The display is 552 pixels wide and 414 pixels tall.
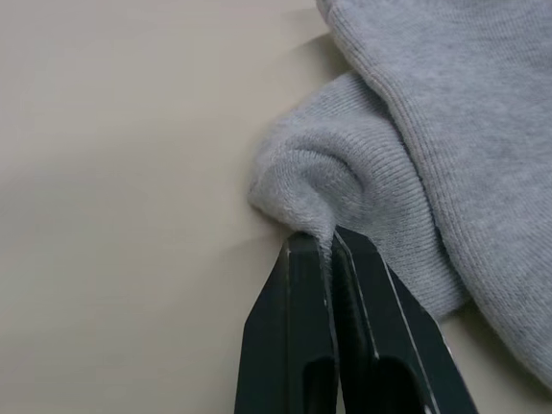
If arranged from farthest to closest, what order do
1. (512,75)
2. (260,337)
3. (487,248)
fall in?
1. (512,75)
2. (487,248)
3. (260,337)

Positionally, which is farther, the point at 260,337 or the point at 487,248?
the point at 487,248

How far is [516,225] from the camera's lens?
8.9cm

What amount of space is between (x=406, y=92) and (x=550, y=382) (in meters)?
0.075

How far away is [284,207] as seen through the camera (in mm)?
91

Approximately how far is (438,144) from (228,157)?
56 millimetres

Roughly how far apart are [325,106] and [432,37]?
0.153 ft

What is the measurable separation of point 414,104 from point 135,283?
0.280 feet

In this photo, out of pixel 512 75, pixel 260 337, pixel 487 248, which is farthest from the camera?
pixel 512 75

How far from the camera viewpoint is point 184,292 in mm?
95

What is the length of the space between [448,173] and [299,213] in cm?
3.7

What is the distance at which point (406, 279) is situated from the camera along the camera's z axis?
9.1 cm

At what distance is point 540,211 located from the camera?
0.092 metres

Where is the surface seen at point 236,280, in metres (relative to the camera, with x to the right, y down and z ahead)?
(-0.010, 0.019, 0.095)

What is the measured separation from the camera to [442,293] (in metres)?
0.090

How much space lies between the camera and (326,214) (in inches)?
3.58

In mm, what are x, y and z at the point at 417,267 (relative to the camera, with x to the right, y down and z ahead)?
(34, 15, 91)

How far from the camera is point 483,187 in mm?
92

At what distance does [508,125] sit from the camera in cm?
10.7

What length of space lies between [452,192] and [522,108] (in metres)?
0.048

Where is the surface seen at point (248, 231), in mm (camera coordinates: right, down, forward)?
(-7, 6, 98)

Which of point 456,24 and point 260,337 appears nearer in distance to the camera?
point 260,337
